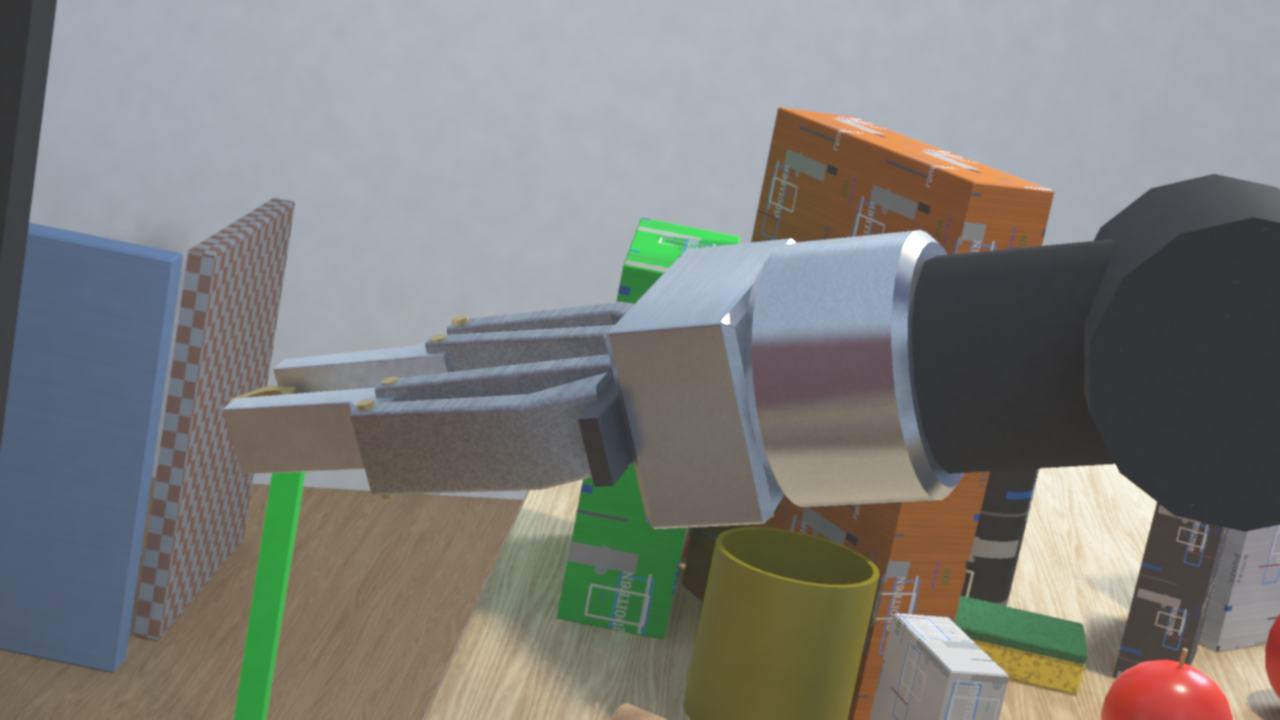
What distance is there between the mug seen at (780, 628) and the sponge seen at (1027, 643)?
about 0.23m
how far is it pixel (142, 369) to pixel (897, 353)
about 2.81m
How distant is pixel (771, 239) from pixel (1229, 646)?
about 0.41m
